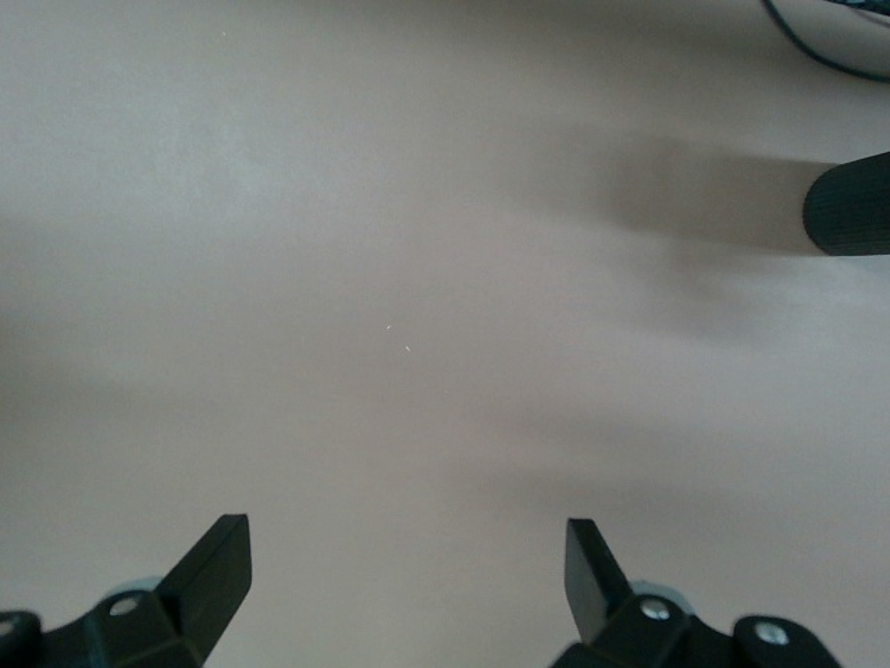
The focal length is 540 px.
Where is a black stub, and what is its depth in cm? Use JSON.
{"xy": [848, 201], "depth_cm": 49.0}
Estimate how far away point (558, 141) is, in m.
0.551
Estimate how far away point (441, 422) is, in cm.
58.3
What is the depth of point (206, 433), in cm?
57.8
